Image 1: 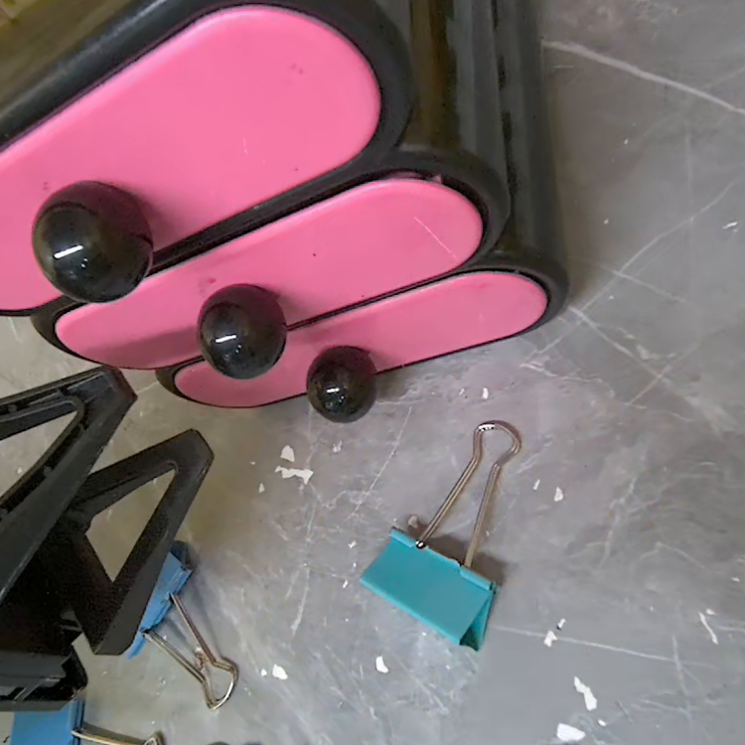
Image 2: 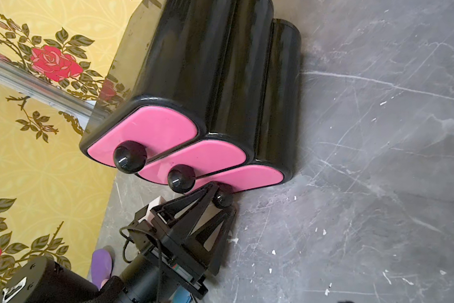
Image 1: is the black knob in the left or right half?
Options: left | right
left
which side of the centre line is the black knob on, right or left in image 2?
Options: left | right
left
